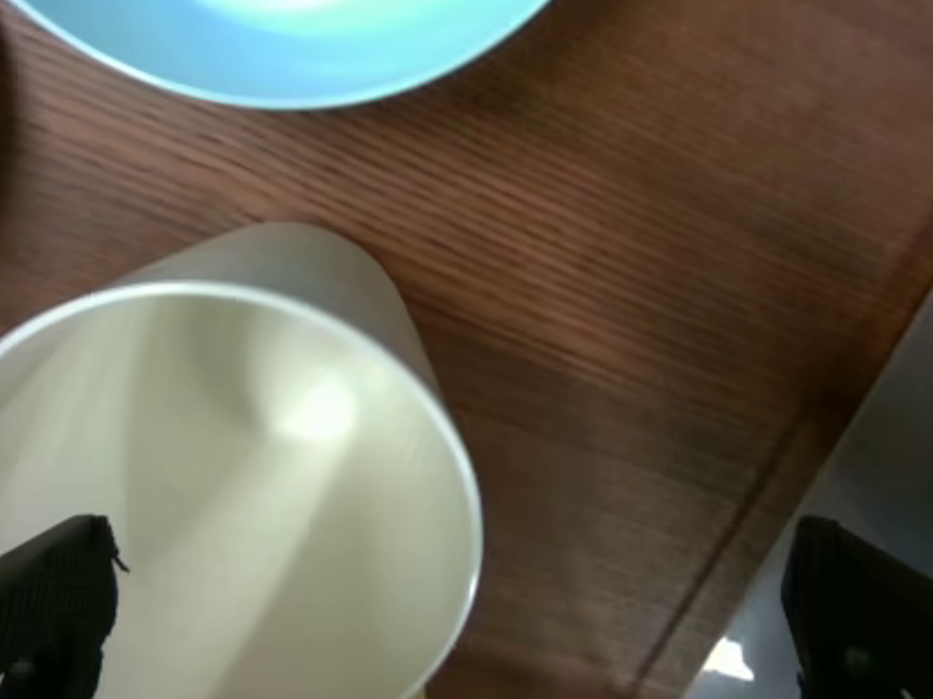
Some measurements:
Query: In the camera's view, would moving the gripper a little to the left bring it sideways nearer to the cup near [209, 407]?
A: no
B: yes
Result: B
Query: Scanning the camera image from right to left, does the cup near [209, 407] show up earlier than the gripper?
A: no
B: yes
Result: A
